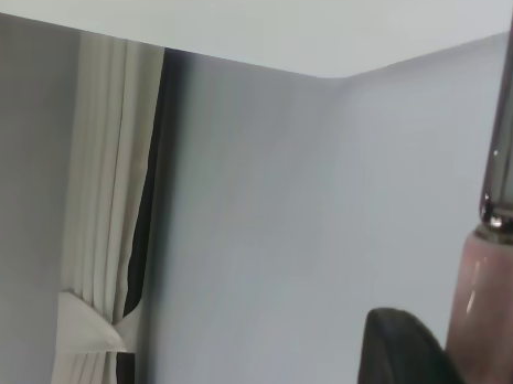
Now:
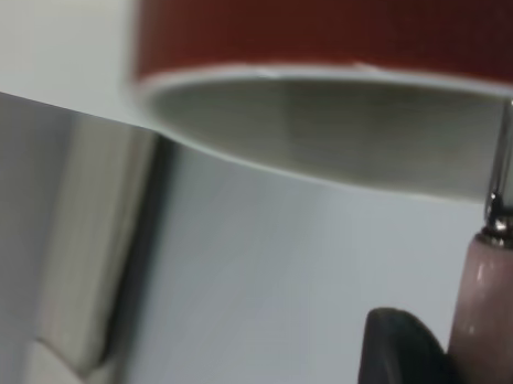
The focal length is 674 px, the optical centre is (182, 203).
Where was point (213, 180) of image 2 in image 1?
[230, 107]
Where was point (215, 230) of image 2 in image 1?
[237, 156]
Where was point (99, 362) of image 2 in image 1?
[128, 307]
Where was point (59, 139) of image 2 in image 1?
[63, 90]
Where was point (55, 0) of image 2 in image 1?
out of view
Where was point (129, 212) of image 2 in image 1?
[144, 154]
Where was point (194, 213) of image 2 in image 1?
[213, 144]
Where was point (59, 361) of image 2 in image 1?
[87, 309]
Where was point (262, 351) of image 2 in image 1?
[301, 263]
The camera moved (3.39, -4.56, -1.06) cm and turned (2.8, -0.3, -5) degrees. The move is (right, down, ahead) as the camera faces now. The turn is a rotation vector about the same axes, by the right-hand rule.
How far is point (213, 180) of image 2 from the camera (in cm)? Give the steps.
Same point in image 1: (230, 107)
Lens distortion: small
Without the rotation = (230, 107) rotated by (-2.8, 0.3, 5) degrees = (240, 145)
Parallax in y = 145 - 180 = -35 px
Pixels from centre = 145 - 203 = -58 px
Depth = (focal length · move down - pixels from centre · move ahead) / parallax = (674 · (-4.56) - (-58) · (-1.06)) / (-35) = (-3073.44 - 61.48) / (-35) = -3134.92 / (-35) = 89.6 cm
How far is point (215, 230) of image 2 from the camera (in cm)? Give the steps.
Same point in image 1: (237, 156)
Lens distortion: small
Without the rotation = (237, 156) rotated by (-2.8, 0.3, 5) degrees = (243, 194)
Parallax in y = 194 - 230 = -36 px
Pixels from centre = 194 - 203 = -9 px
Depth = (focal length · move down - pixels from centre · move ahead) / parallax = (674 · (-4.56) - (-9) · (-1.06)) / (-36) = (-3073.44 - 9.54) / (-36) = -3082.98 / (-36) = 85.6 cm
